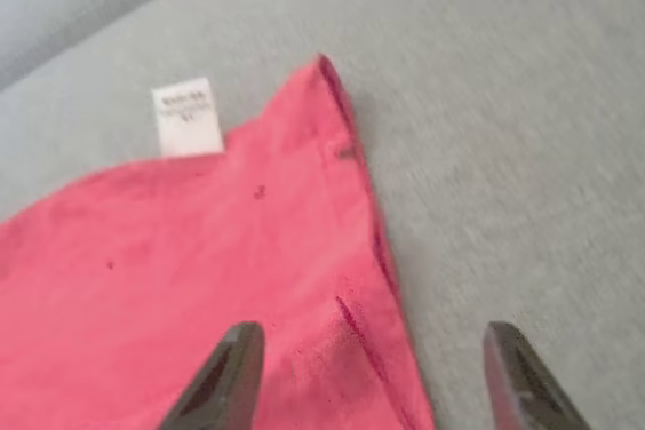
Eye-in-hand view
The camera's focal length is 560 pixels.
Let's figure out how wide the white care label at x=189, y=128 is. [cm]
2.7 cm.
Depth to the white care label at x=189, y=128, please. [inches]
9.9 in.
